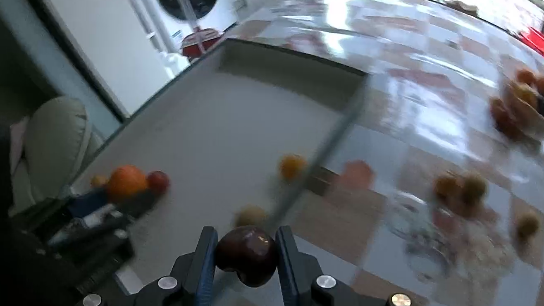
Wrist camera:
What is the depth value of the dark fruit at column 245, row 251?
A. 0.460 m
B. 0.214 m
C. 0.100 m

C.

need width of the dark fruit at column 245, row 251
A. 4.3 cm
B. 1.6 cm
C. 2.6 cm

C.

